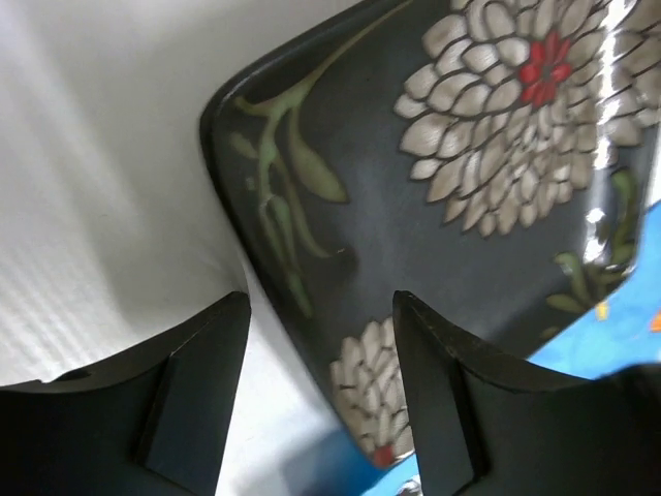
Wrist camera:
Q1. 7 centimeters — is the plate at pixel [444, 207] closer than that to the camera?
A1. No.

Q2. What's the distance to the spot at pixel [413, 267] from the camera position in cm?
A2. 17.4 centimeters from the camera.

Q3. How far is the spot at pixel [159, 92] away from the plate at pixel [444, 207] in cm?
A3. About 11.3 centimeters.

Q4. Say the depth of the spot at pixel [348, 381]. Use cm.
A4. I'd say 17.0 centimeters.

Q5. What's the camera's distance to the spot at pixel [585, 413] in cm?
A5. It's 4.1 centimeters away.

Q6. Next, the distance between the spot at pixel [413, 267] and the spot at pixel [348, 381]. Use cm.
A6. My estimate is 5.6 centimeters.

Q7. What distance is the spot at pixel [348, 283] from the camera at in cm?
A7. About 15.6 centimeters.

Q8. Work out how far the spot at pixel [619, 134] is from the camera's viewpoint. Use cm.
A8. Estimated at 18.7 centimeters.

